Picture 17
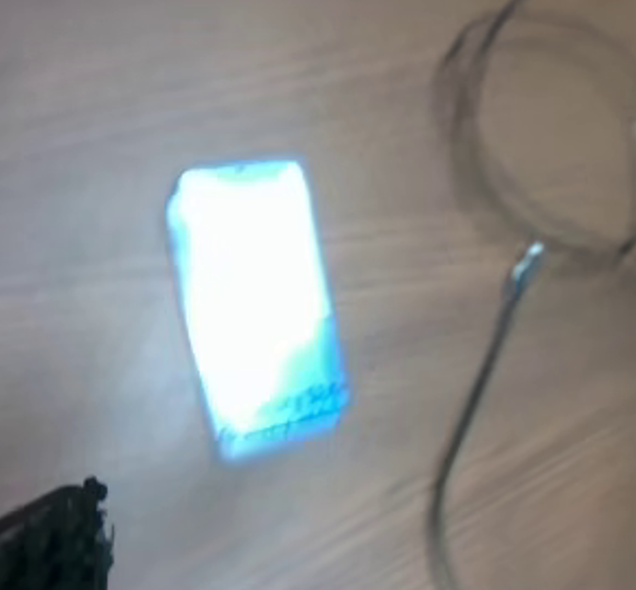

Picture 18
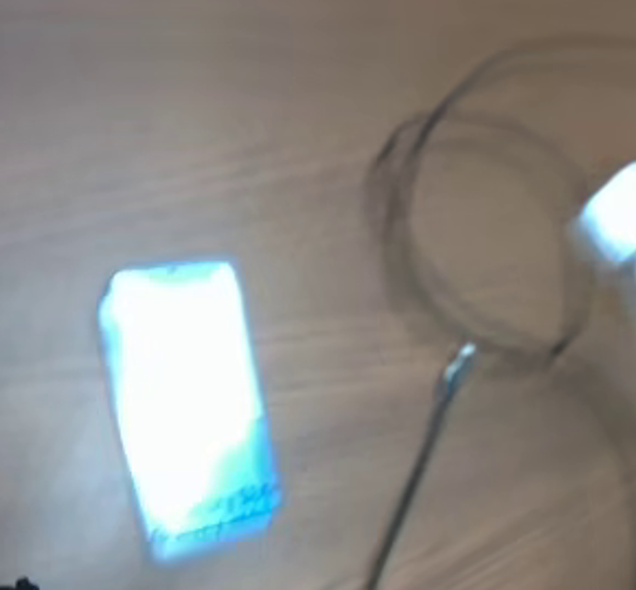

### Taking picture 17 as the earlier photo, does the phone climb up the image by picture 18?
No.

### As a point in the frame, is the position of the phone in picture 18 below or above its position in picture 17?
Below.

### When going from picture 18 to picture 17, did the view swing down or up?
Down.

